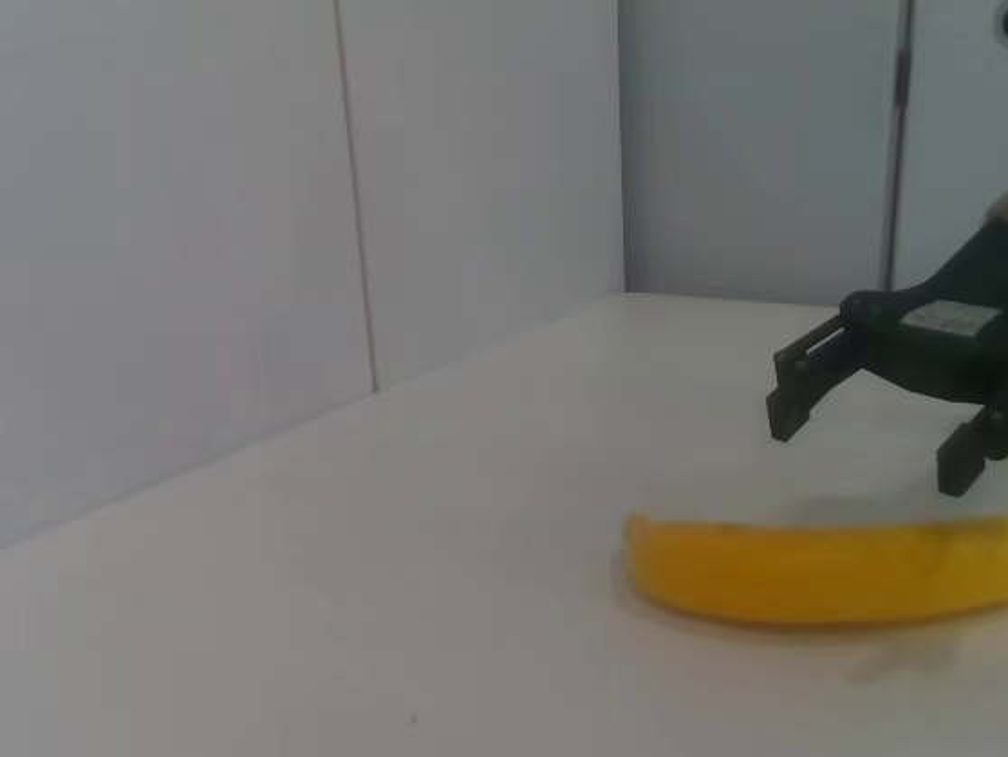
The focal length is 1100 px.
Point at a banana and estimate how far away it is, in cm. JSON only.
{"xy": [849, 575], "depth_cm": 41.2}
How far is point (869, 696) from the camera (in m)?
0.377
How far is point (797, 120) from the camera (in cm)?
90.4
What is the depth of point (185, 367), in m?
0.590
